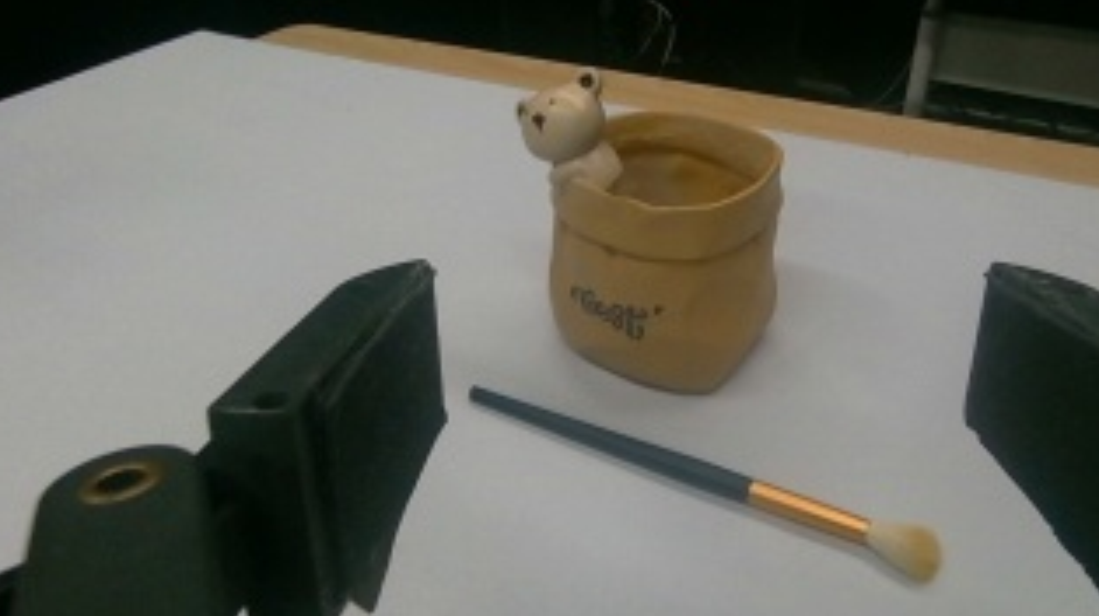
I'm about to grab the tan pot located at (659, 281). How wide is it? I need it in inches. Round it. My estimate is 3 inches.
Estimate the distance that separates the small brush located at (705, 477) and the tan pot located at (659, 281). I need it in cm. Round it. approx 6 centimeters
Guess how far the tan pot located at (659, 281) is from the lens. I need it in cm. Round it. Its depth is about 24 centimeters.
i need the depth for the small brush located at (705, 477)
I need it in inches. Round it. 9 inches from the camera.
